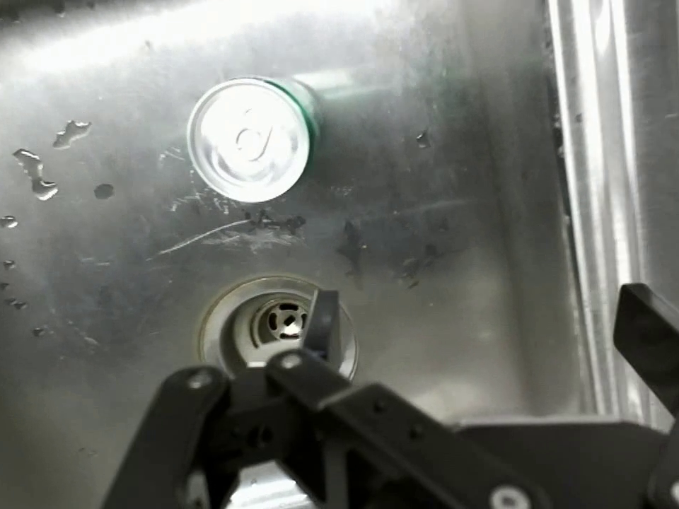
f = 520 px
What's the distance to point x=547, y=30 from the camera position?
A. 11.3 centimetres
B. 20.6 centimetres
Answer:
B.
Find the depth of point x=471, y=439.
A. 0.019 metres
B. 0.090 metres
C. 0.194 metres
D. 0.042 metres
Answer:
B.
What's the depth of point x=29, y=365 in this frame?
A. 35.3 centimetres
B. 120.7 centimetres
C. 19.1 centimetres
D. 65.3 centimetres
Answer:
A.
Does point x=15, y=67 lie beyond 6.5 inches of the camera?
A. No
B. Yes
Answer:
B.
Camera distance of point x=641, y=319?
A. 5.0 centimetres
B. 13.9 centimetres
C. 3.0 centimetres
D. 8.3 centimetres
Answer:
B.
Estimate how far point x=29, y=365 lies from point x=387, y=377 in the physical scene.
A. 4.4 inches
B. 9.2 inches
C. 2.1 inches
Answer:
B.
